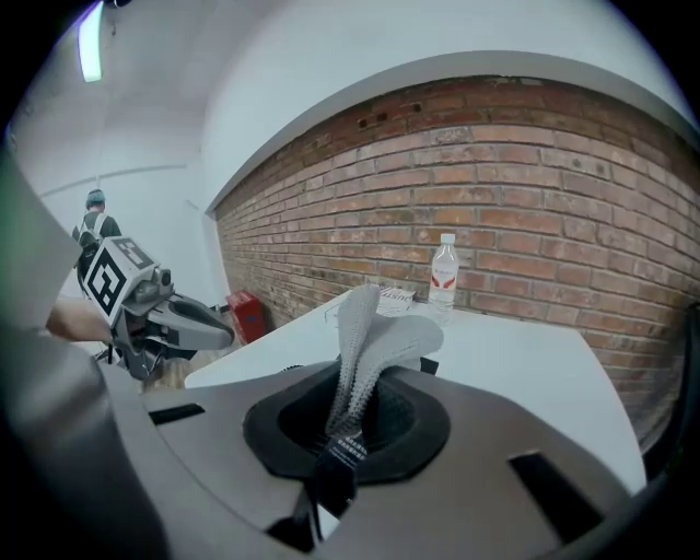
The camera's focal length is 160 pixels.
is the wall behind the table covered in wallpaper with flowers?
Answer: no, it's brick
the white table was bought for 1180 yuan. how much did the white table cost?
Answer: the white table cost 1180 yuan.
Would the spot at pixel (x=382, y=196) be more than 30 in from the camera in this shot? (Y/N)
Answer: N
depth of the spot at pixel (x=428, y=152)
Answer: 15.3 in
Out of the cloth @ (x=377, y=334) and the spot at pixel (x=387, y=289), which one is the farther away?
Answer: the spot at pixel (x=387, y=289)
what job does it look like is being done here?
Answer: it looks like someone is using a gripper to pick up or move a grey fabric item at a white table.
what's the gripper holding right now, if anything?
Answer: it seems to be holding a light grey, textured piece of fabric.
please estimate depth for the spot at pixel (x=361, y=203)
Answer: 22.2 in
